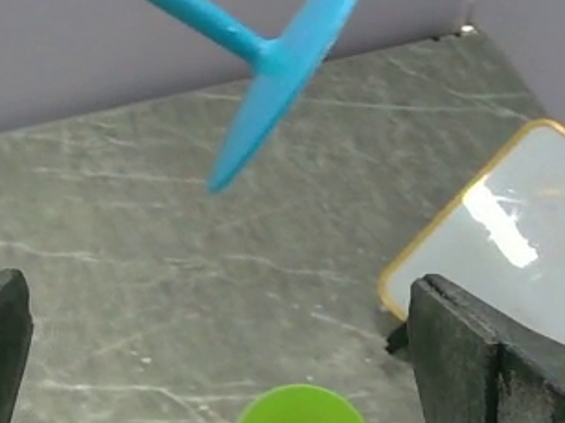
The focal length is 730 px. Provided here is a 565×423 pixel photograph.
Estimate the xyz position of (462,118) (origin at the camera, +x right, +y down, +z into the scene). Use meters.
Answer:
(0.199, -0.104, 0.813)

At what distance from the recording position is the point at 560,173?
60.3cm

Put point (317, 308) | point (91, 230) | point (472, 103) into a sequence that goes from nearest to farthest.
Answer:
1. point (317, 308)
2. point (91, 230)
3. point (472, 103)

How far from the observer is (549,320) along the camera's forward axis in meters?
0.581

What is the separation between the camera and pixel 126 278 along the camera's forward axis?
2.237 feet

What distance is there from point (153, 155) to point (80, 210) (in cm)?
10.1

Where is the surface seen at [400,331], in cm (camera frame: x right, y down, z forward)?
(9.9, 10.2, 62.1)

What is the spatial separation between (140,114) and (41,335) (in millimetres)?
282

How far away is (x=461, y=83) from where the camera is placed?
849 mm

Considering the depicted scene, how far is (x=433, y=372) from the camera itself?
0.132 metres

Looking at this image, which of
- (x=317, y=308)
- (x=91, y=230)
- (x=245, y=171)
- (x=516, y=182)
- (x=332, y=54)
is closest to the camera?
(x=516, y=182)

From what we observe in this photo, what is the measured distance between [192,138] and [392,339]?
316 mm

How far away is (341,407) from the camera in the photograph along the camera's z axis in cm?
44.4

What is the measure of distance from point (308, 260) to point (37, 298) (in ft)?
0.844

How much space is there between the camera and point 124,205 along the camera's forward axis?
73.4 centimetres

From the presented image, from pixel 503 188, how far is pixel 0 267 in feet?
1.536

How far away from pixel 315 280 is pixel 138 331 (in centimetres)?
17.0

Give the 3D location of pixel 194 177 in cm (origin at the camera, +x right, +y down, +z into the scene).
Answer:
(-9.3, -3.6, 75.6)

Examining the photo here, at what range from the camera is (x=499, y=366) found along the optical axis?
99 millimetres

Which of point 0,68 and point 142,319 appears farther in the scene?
point 0,68

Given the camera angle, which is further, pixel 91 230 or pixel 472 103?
pixel 472 103

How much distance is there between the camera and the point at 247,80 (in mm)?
855
